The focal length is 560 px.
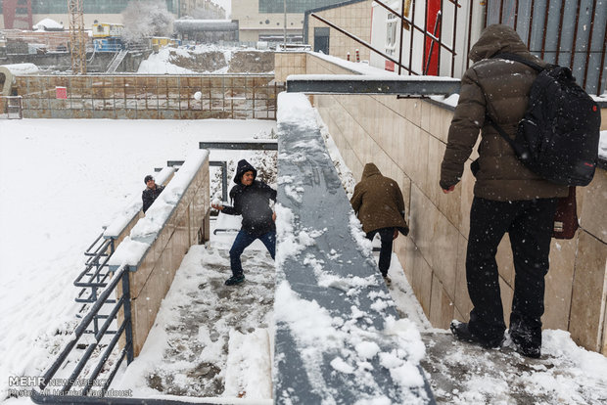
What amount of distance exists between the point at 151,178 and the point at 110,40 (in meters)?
54.2

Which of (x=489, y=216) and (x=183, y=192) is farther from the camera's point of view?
(x=183, y=192)

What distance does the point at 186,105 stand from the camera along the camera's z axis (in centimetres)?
2653

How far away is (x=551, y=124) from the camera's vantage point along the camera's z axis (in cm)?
252

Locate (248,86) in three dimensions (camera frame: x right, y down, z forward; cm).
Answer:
(-259, -543, 2623)

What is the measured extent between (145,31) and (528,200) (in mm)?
75717

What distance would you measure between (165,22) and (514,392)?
80.7 m

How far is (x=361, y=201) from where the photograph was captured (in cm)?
648

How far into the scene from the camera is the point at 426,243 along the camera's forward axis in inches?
247

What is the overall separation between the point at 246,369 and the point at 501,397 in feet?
6.29

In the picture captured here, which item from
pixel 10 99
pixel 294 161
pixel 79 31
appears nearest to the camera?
pixel 294 161

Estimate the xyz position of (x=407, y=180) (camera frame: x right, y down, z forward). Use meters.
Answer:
(1.31, -0.28, 7.02)

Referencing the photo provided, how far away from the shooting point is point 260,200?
6266mm

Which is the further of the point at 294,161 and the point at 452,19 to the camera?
the point at 452,19

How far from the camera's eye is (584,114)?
2.47 metres

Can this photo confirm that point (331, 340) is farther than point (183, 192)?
No

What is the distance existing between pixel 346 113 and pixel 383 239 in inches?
279

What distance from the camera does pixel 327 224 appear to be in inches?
111

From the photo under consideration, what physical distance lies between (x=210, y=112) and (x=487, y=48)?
2458 cm

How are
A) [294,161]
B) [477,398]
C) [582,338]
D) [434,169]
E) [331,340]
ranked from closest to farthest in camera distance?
[331,340] < [477,398] < [582,338] < [294,161] < [434,169]

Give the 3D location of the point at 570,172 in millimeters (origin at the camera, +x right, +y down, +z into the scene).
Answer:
(1197, -134, 2514)

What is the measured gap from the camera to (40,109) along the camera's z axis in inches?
1050

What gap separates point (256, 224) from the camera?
6.30 meters
